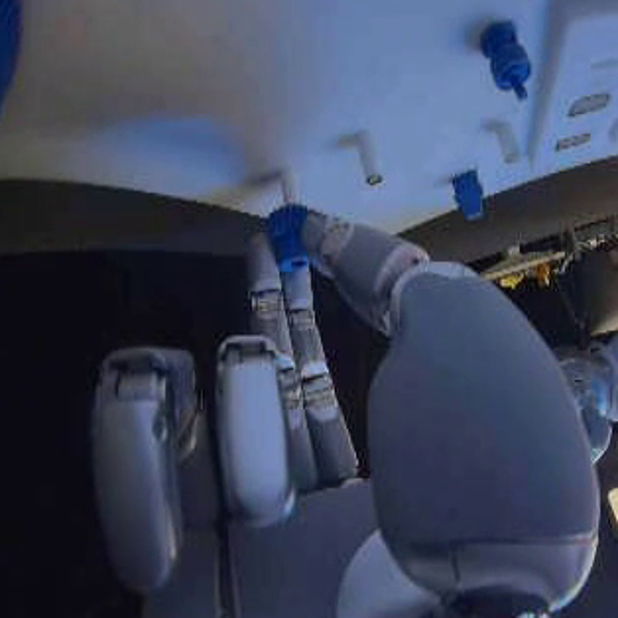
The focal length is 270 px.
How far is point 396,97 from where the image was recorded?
9.2 cm

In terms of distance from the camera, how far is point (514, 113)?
0.095m

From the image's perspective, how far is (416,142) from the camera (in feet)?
0.401

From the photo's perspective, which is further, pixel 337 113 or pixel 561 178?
pixel 561 178

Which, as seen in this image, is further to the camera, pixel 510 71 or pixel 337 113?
pixel 337 113

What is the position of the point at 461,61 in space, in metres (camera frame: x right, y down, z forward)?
(0.053, -0.077, 0.073)

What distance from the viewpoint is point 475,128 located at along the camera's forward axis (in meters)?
0.110

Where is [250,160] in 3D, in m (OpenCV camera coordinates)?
(-0.028, -0.054, 0.116)

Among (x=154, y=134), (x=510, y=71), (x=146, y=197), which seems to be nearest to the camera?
(x=510, y=71)

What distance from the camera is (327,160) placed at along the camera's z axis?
0.421 feet

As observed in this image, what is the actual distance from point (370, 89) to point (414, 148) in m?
0.052

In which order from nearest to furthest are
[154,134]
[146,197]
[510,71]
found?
[510,71], [154,134], [146,197]

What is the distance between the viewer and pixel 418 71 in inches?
3.13

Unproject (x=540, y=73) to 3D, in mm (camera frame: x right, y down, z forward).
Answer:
(93, -86, 68)

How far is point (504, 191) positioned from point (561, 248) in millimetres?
1296

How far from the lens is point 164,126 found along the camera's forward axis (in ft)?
0.272

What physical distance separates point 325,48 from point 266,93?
2.4cm

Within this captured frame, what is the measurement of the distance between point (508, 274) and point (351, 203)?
1533 mm

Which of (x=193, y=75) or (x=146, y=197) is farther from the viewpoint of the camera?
(x=146, y=197)

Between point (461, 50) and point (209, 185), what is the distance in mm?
119

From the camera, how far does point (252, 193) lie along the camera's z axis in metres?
0.143

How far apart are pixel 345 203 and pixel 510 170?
0.129 m

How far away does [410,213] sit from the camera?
215 mm
